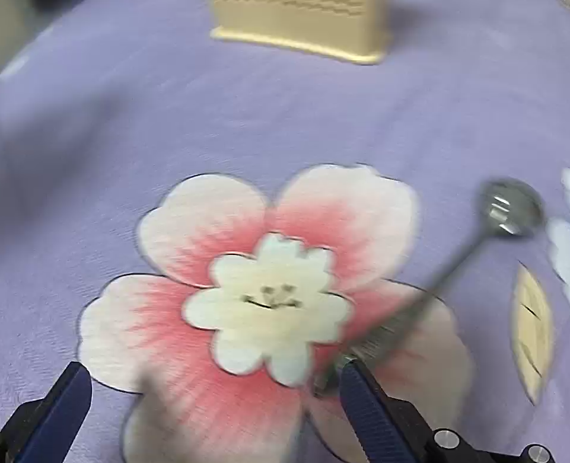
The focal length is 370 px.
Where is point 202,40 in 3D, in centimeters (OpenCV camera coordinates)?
(-6.1, -16.2, 27.0)

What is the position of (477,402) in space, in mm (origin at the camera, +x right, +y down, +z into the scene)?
(84, 67, 125)

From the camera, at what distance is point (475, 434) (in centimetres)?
11.8

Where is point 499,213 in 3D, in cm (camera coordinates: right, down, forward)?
(11.5, -1.2, 17.0)

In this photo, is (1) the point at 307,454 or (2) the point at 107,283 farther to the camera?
(2) the point at 107,283

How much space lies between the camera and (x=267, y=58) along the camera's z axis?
0.811ft

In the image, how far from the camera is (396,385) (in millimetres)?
132

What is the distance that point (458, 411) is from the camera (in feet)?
0.406

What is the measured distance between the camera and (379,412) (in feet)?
0.283

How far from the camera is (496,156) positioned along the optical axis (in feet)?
0.626

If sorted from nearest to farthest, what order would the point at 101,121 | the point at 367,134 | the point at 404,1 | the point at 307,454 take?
1. the point at 307,454
2. the point at 367,134
3. the point at 101,121
4. the point at 404,1

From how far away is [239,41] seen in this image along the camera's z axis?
0.862ft

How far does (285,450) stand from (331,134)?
0.161m

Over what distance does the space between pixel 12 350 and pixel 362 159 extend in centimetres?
21.2

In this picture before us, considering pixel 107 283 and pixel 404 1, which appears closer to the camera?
pixel 107 283

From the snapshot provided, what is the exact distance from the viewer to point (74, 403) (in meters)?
0.087

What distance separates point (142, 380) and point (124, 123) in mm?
168

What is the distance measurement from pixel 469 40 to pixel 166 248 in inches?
11.91

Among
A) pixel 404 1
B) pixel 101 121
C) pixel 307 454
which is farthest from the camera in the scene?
pixel 404 1

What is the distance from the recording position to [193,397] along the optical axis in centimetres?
13.2

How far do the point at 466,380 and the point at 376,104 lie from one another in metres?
0.163

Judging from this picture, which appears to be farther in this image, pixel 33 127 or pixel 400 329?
pixel 33 127

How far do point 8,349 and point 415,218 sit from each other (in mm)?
218
